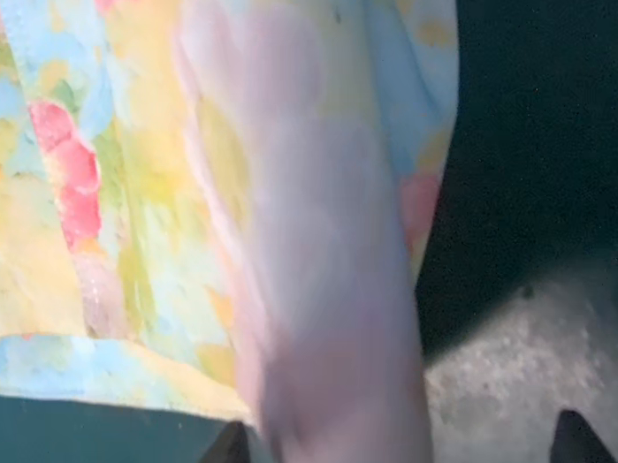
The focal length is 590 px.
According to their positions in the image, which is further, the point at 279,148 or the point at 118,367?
the point at 118,367

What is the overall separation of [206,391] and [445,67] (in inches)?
4.01

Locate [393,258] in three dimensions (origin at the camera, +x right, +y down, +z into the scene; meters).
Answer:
(0.012, 0.003, 0.084)

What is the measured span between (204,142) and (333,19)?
25 mm

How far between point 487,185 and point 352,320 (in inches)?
1.99

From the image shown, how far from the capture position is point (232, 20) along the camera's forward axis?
8.1 centimetres

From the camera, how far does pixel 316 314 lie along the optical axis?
0.08 meters

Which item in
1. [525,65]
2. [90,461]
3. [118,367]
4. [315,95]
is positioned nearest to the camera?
[315,95]

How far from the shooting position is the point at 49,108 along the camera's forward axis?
167 millimetres

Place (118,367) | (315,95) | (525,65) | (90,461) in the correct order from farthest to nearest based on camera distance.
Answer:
1. (90,461)
2. (118,367)
3. (525,65)
4. (315,95)

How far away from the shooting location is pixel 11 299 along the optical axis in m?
0.20

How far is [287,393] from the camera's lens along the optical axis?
8.6 centimetres

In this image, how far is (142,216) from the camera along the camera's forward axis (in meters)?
0.13

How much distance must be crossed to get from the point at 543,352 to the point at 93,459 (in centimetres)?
15.0

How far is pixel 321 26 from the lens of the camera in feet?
0.26

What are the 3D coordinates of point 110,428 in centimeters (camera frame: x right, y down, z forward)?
(-5.8, 5.4, 20.1)

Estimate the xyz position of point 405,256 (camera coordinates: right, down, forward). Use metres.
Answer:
(0.014, 0.003, 0.086)

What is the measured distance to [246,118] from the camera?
82mm

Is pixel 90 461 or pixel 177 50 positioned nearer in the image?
pixel 177 50

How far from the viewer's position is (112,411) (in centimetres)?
19.8

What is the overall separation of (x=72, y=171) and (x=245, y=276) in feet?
0.33

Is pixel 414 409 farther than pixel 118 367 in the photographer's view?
No
